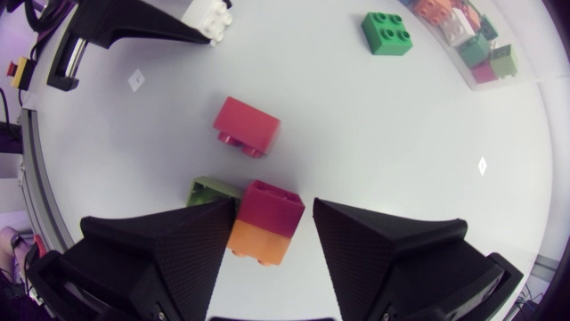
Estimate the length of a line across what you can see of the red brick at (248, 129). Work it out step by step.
Physical size ≈ 3.2 cm
Opposite edges: (217, 114), (271, 141)
Size in the image = √((271 - 217)² + (141 - 114)²) = 60 px
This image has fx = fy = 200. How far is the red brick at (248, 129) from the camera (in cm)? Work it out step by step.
Depth = focal length · physical size / size in the image = 200 · 3.2 / 60 = 10.7 cm
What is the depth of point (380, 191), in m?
0.130
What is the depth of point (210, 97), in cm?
13.6
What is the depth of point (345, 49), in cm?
13.6
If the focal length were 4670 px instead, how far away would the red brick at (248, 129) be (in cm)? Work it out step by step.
Depth = focal length · physical size / size in the image = 4670 · 3.2 / 60 = 249.1 cm
